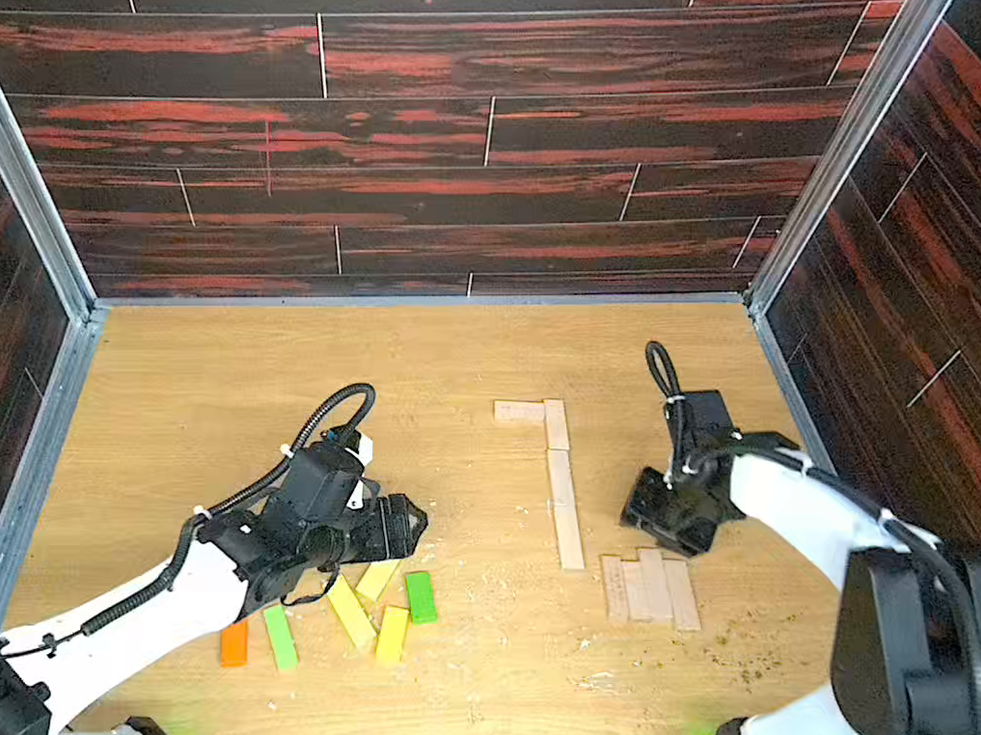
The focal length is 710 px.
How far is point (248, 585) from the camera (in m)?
0.570
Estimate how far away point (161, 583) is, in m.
0.520
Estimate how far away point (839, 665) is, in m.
0.496
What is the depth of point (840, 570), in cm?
51.5
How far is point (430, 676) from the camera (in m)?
0.836
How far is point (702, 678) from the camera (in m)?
0.829
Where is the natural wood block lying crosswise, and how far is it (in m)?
(522, 411), 1.067 m
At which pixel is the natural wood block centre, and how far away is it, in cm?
(564, 494), 98.1 cm
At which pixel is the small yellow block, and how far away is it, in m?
(391, 640), 0.851 m
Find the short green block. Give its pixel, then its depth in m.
(421, 584), 0.900 m
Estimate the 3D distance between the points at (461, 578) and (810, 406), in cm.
64.9
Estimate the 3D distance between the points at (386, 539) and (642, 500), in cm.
31.9
